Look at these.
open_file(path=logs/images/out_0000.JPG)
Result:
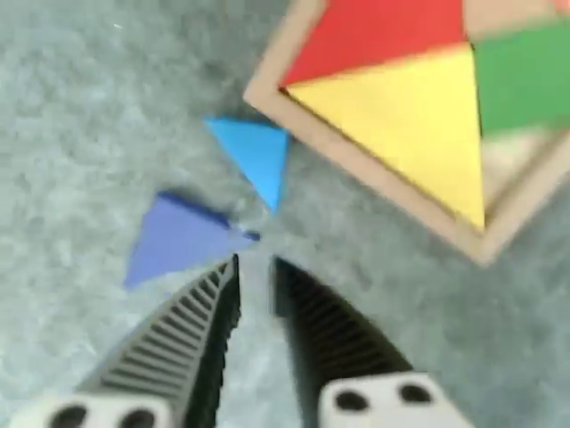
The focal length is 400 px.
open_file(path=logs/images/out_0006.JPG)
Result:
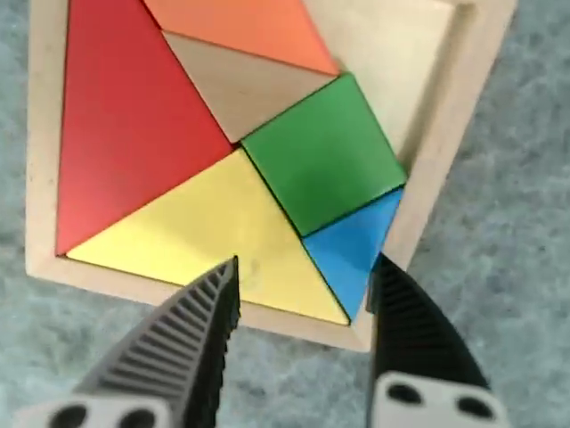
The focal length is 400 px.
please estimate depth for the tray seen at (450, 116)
approximately 0.103 meters
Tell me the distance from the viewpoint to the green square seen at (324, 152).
approximately 0.107 meters
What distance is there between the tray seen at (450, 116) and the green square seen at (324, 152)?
approximately 0.032 meters
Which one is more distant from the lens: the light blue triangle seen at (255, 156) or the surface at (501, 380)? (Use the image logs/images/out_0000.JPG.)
the surface at (501, 380)
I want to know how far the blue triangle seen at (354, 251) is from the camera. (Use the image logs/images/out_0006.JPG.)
approximately 0.117 meters
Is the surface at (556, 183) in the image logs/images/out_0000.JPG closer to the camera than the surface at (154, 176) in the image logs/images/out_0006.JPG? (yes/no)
no
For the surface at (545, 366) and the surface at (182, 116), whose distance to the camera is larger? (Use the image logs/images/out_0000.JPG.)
the surface at (545, 366)
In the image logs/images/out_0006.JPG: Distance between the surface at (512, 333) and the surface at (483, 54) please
approximately 0.101 meters
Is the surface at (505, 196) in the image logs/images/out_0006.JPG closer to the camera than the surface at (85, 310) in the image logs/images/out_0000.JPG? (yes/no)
yes
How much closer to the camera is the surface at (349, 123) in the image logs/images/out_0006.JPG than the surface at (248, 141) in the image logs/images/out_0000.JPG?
0.055 meters
